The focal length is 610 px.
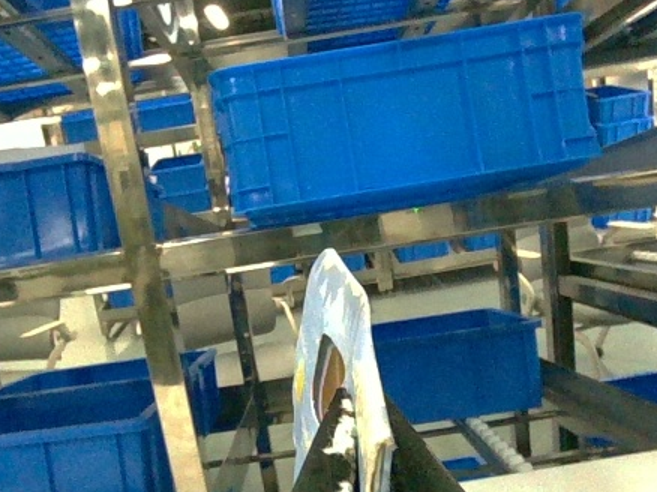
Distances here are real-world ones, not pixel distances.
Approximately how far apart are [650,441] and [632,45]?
904 millimetres

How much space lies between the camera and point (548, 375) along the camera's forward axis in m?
1.323

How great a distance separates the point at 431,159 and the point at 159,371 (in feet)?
1.293

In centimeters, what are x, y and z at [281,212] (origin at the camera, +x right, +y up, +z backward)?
(-5.2, 3.8, -67.1)

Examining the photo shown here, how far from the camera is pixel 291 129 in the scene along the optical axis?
2.190ft

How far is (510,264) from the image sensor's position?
145.0 centimetres

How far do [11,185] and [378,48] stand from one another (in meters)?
0.639

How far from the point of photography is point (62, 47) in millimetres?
1062

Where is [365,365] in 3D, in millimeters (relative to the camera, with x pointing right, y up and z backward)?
(6, -19, -93)

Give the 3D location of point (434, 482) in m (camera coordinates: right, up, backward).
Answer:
(0.013, -0.029, -0.073)

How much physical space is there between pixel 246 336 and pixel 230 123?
832mm

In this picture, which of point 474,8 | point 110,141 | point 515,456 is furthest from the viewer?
point 474,8

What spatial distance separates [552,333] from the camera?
4.780 ft

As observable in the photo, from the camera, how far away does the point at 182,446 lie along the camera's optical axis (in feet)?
2.327

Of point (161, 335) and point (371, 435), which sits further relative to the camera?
point (161, 335)

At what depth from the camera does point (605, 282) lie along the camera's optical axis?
1286mm

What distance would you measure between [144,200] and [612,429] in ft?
2.960

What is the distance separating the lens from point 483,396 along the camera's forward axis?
118.1cm

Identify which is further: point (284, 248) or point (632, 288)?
point (632, 288)

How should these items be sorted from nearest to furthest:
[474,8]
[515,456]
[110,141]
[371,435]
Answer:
[371,435] → [110,141] → [515,456] → [474,8]

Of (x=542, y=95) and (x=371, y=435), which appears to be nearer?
(x=371, y=435)

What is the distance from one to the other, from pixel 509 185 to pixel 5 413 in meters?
1.004

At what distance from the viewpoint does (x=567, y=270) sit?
1436 mm
